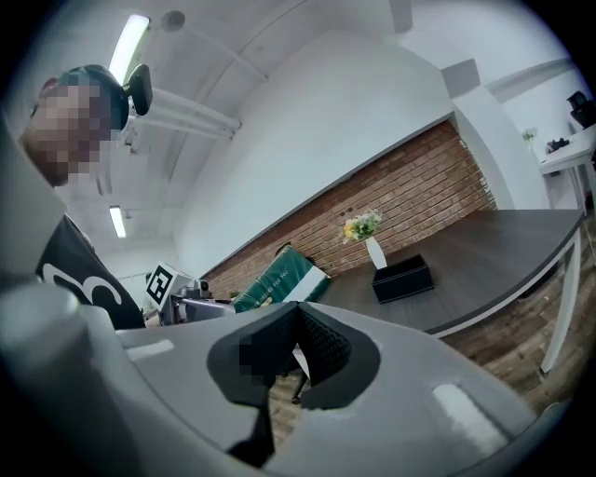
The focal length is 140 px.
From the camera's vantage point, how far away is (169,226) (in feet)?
9.046

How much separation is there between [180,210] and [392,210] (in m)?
3.629

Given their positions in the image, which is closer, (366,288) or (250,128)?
(366,288)

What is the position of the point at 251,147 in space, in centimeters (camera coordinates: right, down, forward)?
(-49.6, -92.5, 130.1)

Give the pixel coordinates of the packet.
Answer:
(280, 280)

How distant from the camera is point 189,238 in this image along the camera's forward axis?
243.9 centimetres

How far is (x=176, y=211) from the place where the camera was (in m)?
2.460

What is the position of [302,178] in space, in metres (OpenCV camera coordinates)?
(0.024, -0.456, 1.075)

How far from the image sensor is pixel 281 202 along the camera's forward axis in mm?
1201

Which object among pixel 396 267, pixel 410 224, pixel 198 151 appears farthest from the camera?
pixel 198 151

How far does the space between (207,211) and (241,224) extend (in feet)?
2.863

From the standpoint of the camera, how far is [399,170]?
2.682 feet

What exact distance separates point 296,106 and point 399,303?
154.6 cm

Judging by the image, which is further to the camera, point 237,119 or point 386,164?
point 237,119

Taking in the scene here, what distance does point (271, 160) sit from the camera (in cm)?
119.8

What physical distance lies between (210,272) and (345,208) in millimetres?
2617

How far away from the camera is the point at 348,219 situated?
1.056 metres

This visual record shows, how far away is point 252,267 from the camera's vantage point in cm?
171.1
